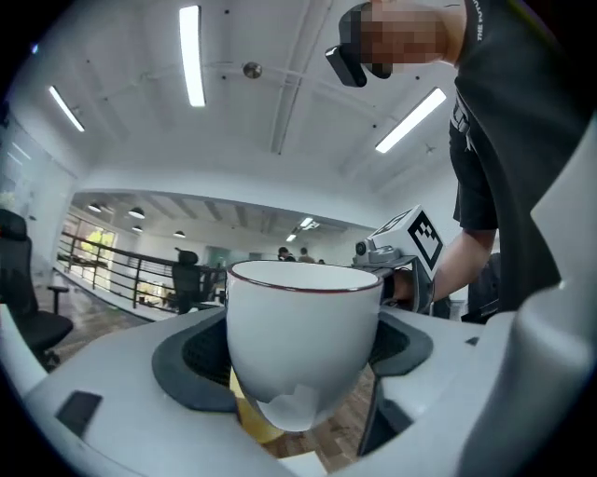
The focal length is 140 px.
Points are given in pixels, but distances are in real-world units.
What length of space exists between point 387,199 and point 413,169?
3.371 ft

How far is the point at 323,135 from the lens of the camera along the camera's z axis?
2441 mm

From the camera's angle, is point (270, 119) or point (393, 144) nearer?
point (393, 144)

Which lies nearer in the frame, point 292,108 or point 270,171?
point 292,108

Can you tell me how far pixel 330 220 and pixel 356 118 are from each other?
6.580 ft

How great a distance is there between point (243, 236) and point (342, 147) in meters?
5.691

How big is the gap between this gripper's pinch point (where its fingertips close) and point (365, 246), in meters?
0.110

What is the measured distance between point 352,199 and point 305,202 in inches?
46.03

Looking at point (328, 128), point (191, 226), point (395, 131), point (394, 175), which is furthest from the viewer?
point (191, 226)

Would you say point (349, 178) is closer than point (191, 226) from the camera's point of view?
Yes

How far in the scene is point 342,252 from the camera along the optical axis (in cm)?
507.6

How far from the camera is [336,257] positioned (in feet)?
17.623

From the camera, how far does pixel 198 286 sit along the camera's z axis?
51.40 inches

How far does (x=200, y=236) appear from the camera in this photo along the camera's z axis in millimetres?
5859

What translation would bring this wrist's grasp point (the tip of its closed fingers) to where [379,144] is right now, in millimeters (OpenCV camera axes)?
(1231, -1529, 1704)

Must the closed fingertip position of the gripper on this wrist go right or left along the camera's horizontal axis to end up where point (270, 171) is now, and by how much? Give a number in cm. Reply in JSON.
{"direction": "left", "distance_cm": 61.7}

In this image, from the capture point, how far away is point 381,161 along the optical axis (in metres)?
2.694

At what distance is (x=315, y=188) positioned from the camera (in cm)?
284.6

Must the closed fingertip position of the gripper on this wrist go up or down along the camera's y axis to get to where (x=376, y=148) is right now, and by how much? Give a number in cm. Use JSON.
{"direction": "up", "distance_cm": 150.3}

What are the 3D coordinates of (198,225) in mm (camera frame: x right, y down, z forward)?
(-4932, -595, 5930)

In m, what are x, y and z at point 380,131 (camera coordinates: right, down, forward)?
(1.507, -2.022, 2.085)

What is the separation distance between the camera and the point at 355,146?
8.375 ft

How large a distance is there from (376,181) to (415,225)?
391.9 centimetres

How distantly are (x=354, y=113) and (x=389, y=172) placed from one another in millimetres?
1671

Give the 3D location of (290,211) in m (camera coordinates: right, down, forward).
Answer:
(-0.185, -0.493, 2.604)

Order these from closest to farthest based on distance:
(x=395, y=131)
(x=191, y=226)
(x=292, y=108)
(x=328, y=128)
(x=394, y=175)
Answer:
(x=395, y=131) < (x=292, y=108) < (x=328, y=128) < (x=394, y=175) < (x=191, y=226)

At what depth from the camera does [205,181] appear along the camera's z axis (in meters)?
2.216
